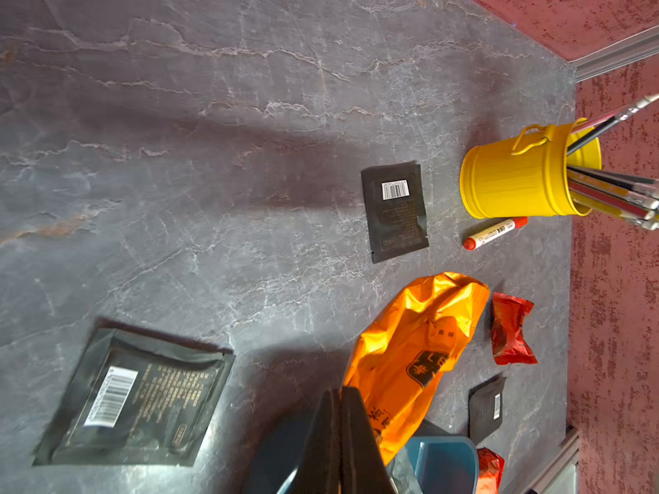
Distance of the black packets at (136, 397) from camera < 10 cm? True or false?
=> False.
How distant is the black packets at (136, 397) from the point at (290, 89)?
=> Just about 24.5 cm.
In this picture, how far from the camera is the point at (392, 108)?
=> 29.2 cm, roughly.
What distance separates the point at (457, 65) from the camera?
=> It's roughly 34.1 cm from the lens.
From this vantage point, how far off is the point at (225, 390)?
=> The camera is 22.3 cm from the point at (225, 390).
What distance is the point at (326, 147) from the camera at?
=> It's 25.6 cm away.
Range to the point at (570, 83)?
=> Approximately 50.3 cm.
